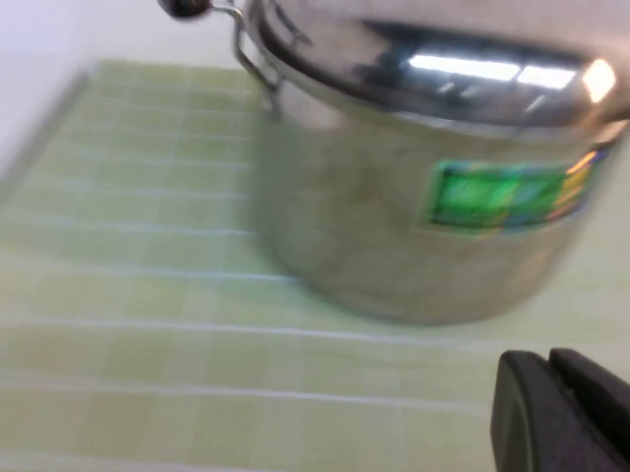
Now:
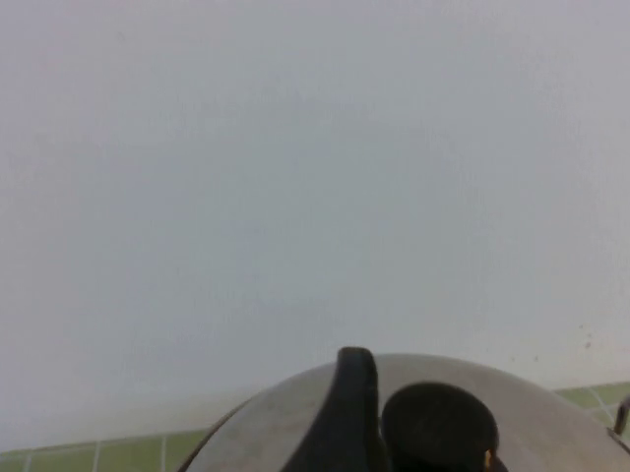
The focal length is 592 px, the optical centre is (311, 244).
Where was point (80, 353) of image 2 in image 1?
out of view
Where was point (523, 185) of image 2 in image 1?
out of view
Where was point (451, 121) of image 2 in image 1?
out of view
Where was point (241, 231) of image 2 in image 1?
out of view
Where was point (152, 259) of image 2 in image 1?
out of view
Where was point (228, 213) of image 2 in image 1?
out of view
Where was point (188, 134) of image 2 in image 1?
out of view
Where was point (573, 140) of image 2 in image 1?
out of view
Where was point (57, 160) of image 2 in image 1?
out of view
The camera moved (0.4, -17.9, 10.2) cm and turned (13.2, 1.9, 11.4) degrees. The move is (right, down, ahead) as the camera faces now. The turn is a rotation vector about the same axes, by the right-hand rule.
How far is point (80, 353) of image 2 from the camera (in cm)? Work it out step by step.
Same point in image 1: out of view, so can't triangulate
Estimated depth: about 43.0 cm
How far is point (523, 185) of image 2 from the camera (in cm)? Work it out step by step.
Same point in image 1: out of view, so can't triangulate
Estimated depth: about 42.1 cm
